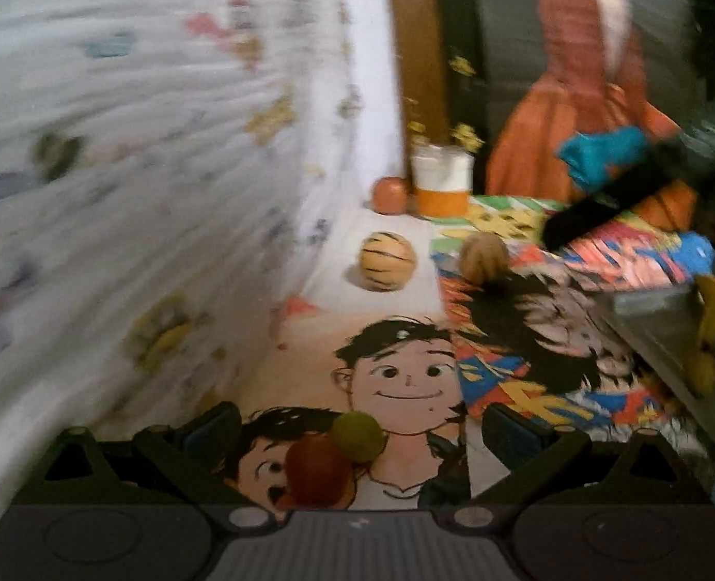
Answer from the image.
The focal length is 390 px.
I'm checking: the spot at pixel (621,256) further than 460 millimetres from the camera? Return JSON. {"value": false}
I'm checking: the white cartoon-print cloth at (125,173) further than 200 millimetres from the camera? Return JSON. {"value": false}
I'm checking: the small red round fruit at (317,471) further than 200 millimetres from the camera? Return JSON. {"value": false}
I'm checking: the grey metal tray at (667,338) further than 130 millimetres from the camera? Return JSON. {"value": true}
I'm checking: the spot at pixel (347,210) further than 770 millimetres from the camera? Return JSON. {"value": false}
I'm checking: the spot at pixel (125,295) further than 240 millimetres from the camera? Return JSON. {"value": false}
